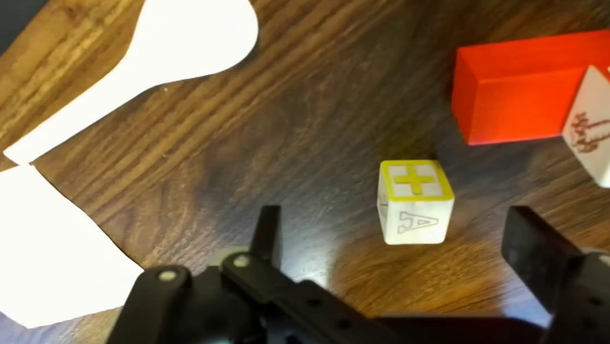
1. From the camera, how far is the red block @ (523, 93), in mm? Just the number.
145
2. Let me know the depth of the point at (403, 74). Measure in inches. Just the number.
6.8
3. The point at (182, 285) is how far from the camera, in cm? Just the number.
10.3
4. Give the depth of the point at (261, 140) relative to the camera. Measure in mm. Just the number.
196
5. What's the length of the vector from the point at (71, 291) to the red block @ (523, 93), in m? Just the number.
0.289
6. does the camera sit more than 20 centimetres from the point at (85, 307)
Yes
